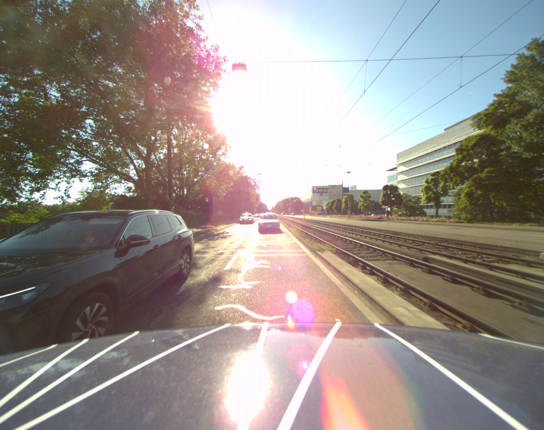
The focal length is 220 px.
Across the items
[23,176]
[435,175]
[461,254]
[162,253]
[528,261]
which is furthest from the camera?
[435,175]

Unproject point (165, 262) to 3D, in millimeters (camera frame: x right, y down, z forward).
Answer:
(-2013, 885, 3988)

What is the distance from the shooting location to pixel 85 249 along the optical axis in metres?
3.89

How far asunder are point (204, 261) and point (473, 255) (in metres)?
9.46

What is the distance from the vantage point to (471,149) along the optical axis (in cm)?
2157

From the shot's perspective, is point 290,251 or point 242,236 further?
point 242,236

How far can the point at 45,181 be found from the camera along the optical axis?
15906 millimetres

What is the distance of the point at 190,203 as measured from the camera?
35644mm

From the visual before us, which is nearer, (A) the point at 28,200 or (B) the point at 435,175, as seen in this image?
(A) the point at 28,200

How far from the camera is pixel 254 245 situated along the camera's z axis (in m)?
10.7

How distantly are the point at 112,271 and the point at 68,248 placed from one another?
6.06ft

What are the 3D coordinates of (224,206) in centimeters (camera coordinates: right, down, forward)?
(-1118, -185, 4980)

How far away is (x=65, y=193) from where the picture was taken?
1604cm

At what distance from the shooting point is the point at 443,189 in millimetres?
28868

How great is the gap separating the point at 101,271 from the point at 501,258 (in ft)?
36.3

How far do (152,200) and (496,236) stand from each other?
78.5 feet

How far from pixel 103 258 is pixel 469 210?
49626 millimetres

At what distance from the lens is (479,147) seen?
21142mm

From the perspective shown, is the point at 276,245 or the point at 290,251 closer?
the point at 290,251

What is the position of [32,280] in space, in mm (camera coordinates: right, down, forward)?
(-2442, 659, 2114)

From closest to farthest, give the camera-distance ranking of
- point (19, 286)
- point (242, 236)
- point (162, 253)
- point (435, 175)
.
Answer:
point (19, 286)
point (162, 253)
point (242, 236)
point (435, 175)

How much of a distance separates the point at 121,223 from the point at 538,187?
116ft

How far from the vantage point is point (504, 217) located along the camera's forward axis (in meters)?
34.4
